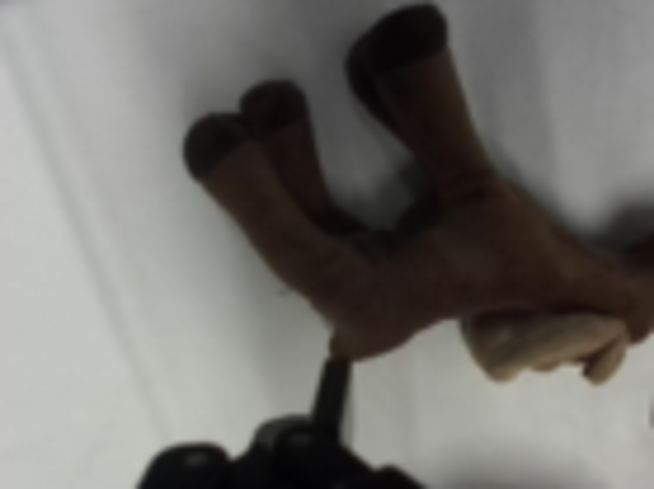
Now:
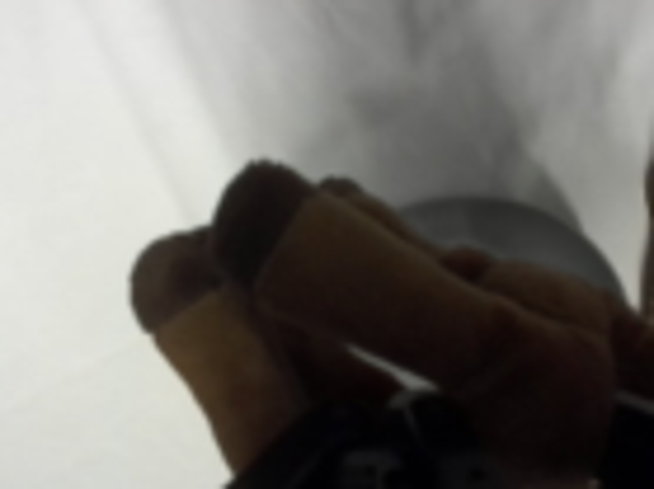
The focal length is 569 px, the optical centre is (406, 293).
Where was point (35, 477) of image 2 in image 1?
out of view
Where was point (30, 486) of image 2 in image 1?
out of view
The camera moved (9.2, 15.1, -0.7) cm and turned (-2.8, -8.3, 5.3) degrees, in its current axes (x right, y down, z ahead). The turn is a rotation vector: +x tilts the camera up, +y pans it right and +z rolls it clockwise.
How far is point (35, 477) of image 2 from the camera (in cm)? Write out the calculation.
Same point in image 1: out of view, so can't triangulate
Depth by eye ≈ 39.7 cm
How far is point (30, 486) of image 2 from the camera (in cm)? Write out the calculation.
Same point in image 1: out of view, so can't triangulate
Depth by eye ≈ 40.0 cm
